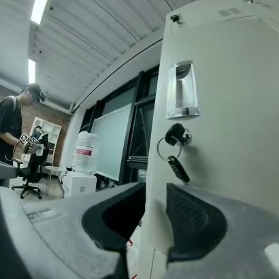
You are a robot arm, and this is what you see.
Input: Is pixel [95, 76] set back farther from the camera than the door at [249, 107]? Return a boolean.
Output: True
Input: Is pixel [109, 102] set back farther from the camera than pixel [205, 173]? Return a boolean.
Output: True
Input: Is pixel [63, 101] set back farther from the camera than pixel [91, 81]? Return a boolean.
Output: True
